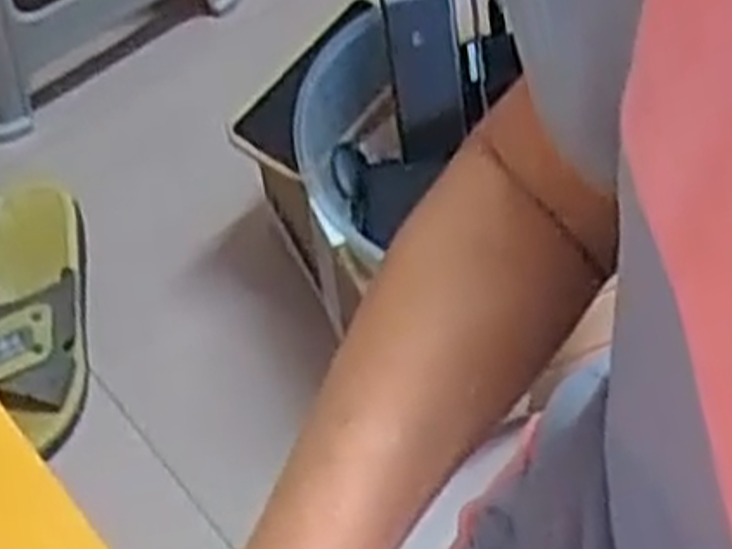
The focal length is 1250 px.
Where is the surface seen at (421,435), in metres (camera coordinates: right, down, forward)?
(0.017, 0.049, 0.374)

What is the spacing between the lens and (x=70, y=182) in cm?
120.0

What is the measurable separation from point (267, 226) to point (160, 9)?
24.3cm

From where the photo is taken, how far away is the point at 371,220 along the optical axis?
3.017 feet

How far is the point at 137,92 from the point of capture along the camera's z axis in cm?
121.4

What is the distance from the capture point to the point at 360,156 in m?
0.909

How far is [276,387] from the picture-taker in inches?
42.49

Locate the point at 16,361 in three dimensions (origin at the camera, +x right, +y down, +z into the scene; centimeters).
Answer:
(-27.6, 7.0, 100.3)

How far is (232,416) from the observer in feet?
3.470

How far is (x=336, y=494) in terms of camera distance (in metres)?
0.349

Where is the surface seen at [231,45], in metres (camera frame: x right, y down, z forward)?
(-0.130, -0.219, 1.256)

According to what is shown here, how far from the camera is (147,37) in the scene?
1.226 meters

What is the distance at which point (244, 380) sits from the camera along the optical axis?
3.520ft
